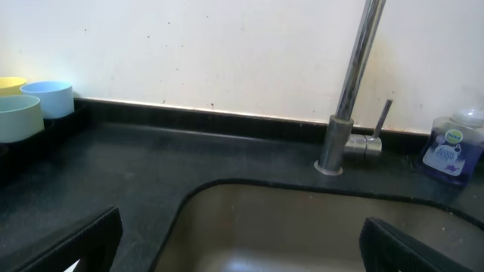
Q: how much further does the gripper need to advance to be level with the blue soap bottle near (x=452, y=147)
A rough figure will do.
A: Approx. 10 inches.
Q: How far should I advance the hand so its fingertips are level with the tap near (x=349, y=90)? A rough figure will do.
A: Approx. 11 inches.
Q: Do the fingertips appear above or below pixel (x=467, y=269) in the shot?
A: Above.
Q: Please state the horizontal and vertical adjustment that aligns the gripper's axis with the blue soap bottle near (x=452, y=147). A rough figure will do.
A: Right 13 inches; down 5 inches.
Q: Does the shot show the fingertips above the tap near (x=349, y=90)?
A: No.
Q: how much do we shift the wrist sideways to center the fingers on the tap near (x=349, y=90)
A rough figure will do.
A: Right 6 inches.
